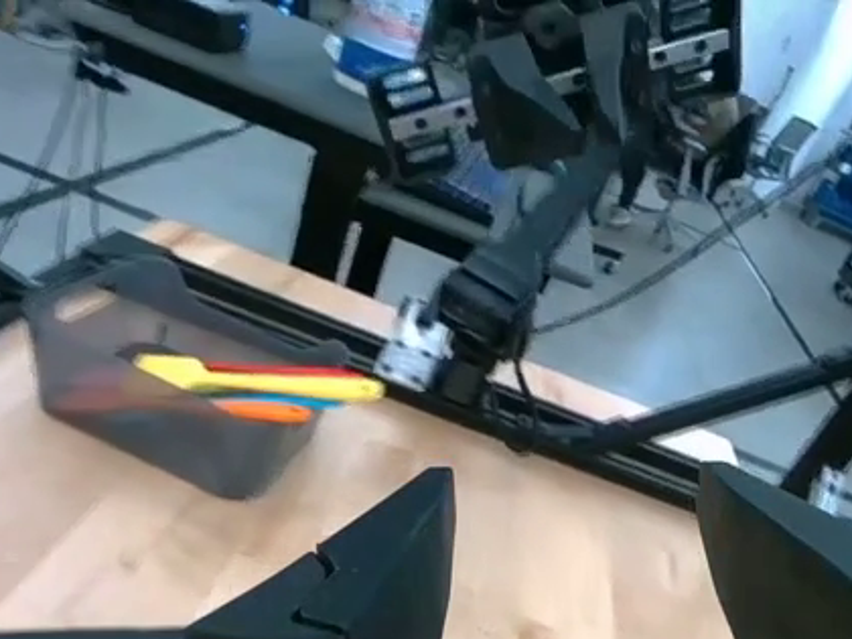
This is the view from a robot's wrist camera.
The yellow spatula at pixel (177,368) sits 16.6 inches from the gripper's fingertips.
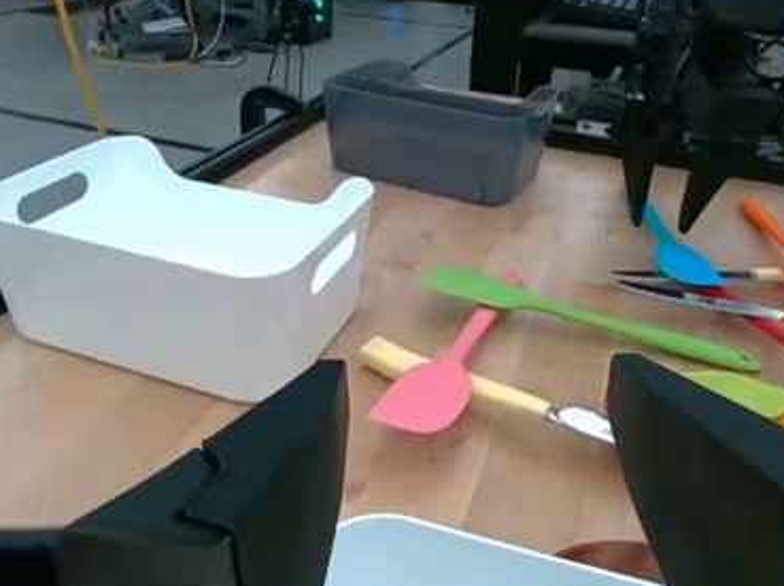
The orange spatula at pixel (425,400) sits 8.3 inches from the gripper's fingertips.
